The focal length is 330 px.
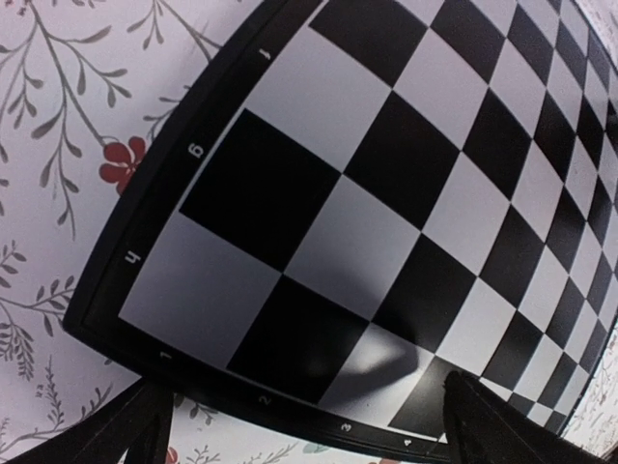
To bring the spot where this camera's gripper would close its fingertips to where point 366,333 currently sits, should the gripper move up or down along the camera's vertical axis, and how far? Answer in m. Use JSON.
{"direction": "up", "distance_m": 0.020}

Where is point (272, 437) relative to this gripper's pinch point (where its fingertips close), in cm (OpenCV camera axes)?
(-1.3, 2.8, 1.3)

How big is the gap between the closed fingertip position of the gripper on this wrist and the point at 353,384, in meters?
0.015

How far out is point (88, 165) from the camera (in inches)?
3.32

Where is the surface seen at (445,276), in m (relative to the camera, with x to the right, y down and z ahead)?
(0.046, 0.016, 0.102)

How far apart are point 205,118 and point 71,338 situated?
0.083 meters

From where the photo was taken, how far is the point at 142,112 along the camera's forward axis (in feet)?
0.289

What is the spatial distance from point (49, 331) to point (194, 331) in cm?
5.6

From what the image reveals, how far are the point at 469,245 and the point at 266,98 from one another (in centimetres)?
8.1

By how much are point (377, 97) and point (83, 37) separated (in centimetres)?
9.8

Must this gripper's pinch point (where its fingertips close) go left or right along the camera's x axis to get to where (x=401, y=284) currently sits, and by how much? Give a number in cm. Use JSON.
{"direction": "right", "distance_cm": 2.9}

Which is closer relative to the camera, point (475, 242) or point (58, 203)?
point (58, 203)

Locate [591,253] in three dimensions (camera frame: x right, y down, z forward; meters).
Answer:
(0.156, 0.014, 0.133)

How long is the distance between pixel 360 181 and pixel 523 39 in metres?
0.111

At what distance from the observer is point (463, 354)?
108mm

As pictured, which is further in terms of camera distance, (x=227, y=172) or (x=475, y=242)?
(x=475, y=242)

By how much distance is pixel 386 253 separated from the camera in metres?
0.095

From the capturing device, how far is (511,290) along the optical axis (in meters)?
0.113

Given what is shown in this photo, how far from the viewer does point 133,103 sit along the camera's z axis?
0.285 ft

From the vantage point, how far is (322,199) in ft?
0.289

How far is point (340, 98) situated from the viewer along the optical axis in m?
0.087

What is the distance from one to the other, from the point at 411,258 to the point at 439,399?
6.0 cm

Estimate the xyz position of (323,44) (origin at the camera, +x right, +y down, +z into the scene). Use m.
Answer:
(0.005, -0.052, 0.085)

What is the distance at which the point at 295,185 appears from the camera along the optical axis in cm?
8.6
